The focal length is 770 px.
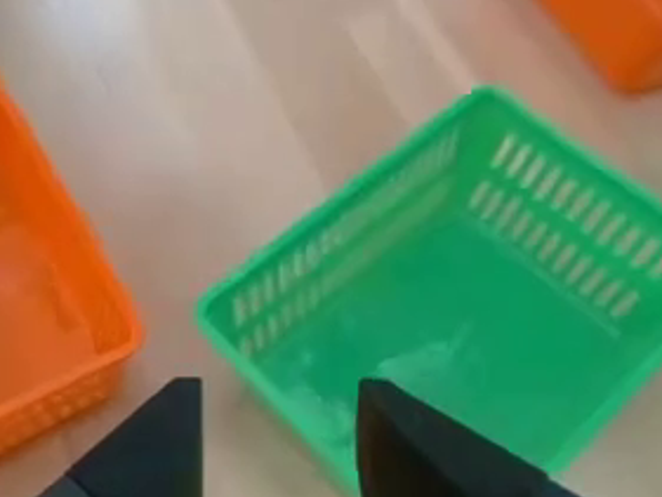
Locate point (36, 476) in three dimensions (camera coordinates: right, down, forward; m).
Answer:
(-0.107, 0.083, 0.260)

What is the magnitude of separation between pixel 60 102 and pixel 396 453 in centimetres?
32.1

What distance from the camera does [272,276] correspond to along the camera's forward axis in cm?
27.0

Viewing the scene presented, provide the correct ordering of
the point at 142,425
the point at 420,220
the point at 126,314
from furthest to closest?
the point at 420,220 → the point at 126,314 → the point at 142,425

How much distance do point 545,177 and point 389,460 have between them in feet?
0.782

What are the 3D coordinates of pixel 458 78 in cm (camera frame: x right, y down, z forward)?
(6.0, -8.3, 39.6)

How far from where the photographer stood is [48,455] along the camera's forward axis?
0.870 ft

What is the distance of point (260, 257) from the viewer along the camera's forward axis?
0.847 ft

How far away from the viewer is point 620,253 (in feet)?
0.999

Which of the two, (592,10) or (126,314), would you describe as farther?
(592,10)

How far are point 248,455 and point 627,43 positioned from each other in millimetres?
253

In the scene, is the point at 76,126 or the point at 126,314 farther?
the point at 76,126

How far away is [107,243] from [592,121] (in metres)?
0.234

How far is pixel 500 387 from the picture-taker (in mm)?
303

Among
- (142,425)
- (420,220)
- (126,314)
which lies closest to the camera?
(142,425)

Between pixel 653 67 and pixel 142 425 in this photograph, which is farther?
pixel 653 67

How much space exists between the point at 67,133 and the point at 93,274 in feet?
0.395

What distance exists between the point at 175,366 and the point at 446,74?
20.5cm

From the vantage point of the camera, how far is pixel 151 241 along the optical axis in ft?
1.059

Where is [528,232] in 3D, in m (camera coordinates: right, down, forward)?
(0.079, -0.006, 0.329)

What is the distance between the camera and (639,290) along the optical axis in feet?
1.006

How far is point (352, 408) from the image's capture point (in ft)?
0.951

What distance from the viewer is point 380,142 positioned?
36.7cm
